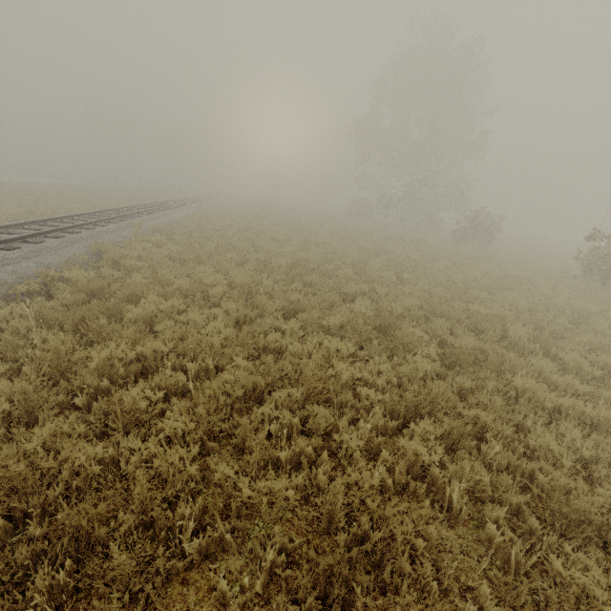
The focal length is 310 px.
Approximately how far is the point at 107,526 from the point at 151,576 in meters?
0.84

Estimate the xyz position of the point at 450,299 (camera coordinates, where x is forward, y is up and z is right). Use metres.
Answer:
(9.98, 0.20, 4.72)

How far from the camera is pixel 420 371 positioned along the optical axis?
223 inches

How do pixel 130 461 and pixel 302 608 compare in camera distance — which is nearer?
pixel 302 608

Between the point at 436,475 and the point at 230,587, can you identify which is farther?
the point at 436,475

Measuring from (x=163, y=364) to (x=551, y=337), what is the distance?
914cm

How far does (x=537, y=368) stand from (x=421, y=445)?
3925mm

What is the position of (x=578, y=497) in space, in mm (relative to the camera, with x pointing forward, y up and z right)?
(3357, -2114, 2995)

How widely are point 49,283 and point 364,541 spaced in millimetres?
9028

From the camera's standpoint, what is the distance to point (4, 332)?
5.53 metres

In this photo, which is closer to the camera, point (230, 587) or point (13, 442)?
point (230, 587)

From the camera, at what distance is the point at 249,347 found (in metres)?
5.74

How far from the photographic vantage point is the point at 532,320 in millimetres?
8758

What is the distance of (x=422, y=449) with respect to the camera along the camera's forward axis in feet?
12.2

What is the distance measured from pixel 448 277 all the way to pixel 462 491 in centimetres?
1131

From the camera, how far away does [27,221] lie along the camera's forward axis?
11883 mm

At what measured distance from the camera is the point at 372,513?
2.95 meters

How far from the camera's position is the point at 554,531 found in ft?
10.9

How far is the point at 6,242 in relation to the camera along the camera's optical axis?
9.18 m

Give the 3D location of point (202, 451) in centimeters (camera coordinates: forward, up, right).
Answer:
(395, -188, -133)

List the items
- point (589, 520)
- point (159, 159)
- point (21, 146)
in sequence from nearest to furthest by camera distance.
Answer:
point (589, 520) → point (159, 159) → point (21, 146)

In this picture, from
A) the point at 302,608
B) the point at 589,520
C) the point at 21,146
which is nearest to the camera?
the point at 302,608

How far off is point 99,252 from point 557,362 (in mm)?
13798
